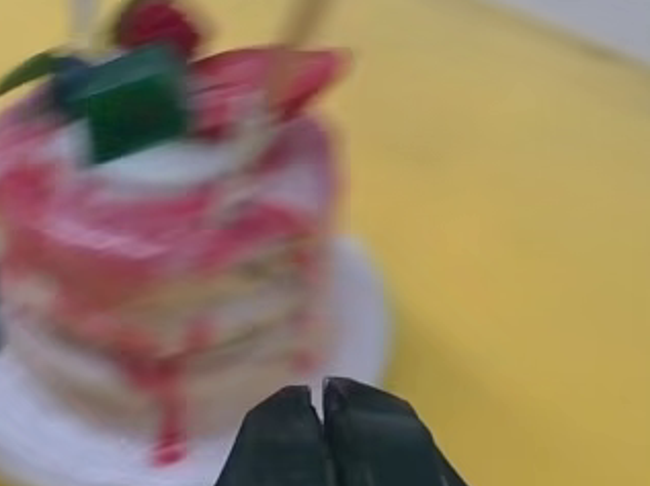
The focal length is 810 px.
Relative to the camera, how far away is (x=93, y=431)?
176 millimetres

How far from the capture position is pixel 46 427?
17.6 centimetres

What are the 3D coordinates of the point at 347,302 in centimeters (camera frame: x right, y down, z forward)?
(0.6, 1.6, 21.3)

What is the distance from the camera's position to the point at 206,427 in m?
0.177

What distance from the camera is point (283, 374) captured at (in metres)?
0.182

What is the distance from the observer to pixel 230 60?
17.0 centimetres

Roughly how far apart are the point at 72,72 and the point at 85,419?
7.6cm

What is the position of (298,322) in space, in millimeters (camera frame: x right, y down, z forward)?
(-6, 18, 177)

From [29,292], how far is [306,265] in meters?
0.058

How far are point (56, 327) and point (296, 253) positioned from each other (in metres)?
0.053

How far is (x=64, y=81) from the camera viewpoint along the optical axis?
0.519ft

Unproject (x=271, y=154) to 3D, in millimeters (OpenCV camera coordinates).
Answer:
(-11, -17, 165)

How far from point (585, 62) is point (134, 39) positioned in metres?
0.255

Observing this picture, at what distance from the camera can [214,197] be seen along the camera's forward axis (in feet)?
0.509

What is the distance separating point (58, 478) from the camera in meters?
0.170

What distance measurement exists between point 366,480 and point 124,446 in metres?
0.117

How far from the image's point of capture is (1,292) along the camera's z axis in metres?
0.174
